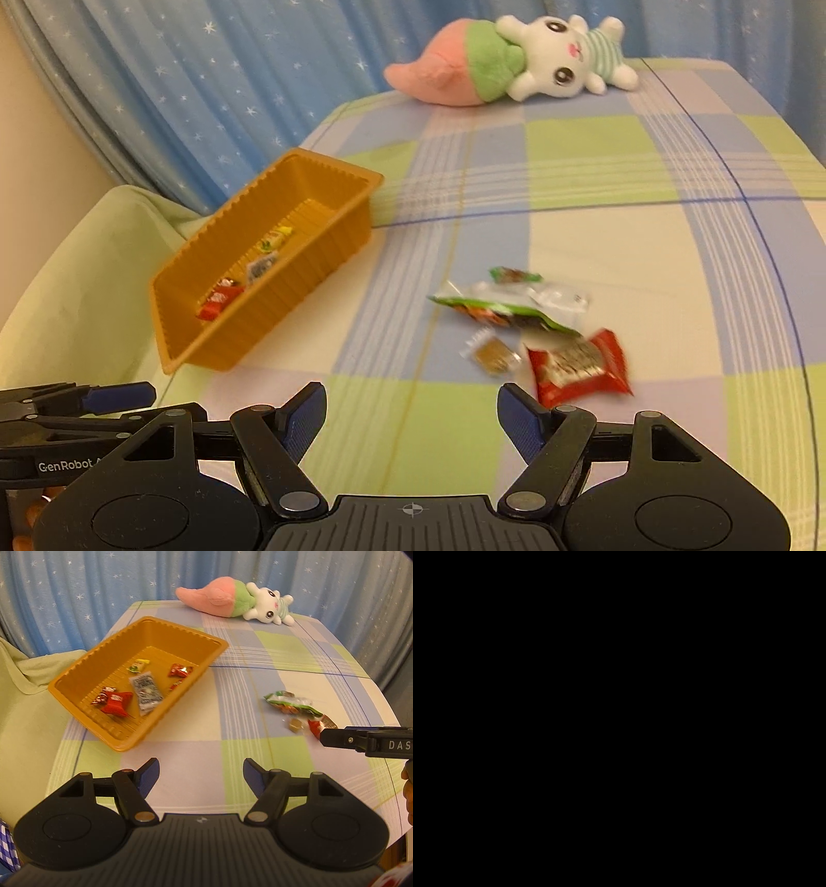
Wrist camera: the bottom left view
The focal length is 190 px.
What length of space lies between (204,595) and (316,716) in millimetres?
457

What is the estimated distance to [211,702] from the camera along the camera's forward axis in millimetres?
336

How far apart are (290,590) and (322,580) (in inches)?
6.82

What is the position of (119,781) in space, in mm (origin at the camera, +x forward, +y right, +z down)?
(84, -40, 32)

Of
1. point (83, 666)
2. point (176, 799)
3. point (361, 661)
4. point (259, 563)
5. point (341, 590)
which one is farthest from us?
point (361, 661)

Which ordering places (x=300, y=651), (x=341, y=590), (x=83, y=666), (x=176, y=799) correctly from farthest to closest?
(x=341, y=590)
(x=300, y=651)
(x=83, y=666)
(x=176, y=799)

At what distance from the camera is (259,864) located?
3.9 centimetres

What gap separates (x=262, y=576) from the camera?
60.3cm

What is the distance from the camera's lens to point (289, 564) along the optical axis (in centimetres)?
57.6

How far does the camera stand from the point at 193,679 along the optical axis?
0.276 meters

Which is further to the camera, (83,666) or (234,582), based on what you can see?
(234,582)

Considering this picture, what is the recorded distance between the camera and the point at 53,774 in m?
0.226

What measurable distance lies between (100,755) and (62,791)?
21.2 centimetres

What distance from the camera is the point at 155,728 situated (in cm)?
29.6

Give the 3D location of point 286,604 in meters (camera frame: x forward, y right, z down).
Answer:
(0.550, 0.300, -0.388)

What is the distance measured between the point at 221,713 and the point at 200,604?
1.320 feet

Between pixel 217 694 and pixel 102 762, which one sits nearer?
pixel 102 762

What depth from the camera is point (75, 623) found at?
730 millimetres

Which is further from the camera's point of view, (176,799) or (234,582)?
(234,582)

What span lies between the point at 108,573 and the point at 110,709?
0.686 metres

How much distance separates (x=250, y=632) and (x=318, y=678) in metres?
0.230

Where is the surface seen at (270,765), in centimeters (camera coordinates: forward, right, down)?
(26.6, 10.3, 7.5)

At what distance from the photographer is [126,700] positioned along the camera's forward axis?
30.9cm
